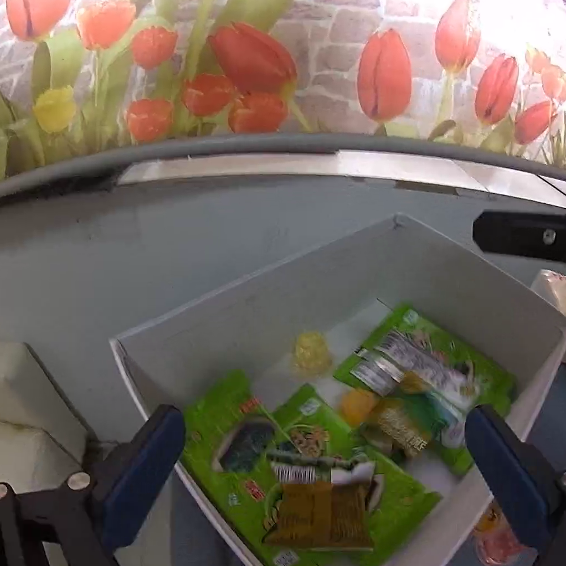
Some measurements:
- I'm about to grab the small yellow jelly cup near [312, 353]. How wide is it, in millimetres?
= 35
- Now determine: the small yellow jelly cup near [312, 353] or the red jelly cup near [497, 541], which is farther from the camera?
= small yellow jelly cup
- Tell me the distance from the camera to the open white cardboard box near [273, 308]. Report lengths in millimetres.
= 266
